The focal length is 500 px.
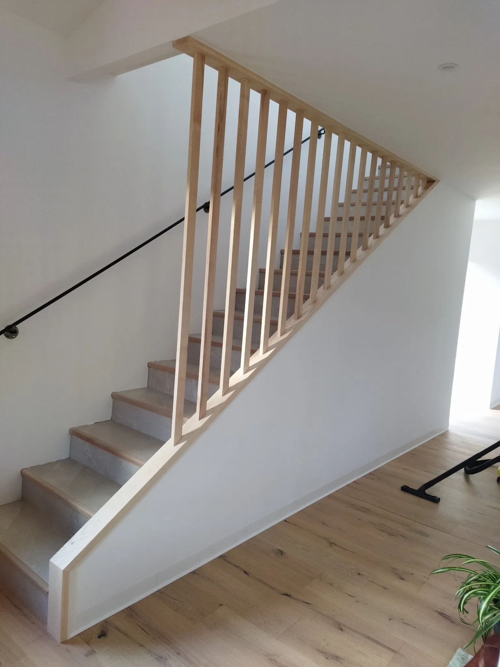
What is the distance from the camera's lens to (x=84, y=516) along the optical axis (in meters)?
2.23

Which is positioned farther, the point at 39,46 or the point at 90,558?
the point at 39,46

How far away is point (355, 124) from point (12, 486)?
8.92ft

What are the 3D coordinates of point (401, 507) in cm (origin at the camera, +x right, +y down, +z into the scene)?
(97, 111, 317)

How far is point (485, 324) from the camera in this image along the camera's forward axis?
6.12 metres

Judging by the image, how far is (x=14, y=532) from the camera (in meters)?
2.33

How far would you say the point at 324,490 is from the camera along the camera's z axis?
3264mm

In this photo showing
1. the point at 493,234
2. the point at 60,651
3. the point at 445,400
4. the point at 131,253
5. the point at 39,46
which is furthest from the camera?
the point at 493,234

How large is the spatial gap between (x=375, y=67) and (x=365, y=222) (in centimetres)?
115

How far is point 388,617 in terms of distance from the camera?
2.12 m

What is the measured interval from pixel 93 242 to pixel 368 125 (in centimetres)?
170

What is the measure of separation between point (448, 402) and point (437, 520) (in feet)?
6.92

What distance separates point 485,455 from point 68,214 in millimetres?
3777

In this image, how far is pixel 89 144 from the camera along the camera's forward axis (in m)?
2.68

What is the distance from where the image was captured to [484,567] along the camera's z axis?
258 centimetres

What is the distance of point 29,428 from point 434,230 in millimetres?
3328

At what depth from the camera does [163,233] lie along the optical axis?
3.14 metres

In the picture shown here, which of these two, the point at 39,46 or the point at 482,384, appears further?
the point at 482,384

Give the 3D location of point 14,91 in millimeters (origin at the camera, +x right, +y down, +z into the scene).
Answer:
(-1114, -1145, 2354)

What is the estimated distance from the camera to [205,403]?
2.29 m

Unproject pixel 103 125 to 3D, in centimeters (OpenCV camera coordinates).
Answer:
(-81, -115, 273)

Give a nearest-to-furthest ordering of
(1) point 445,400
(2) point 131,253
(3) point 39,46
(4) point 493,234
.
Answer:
(3) point 39,46, (2) point 131,253, (1) point 445,400, (4) point 493,234

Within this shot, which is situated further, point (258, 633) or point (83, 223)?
point (83, 223)
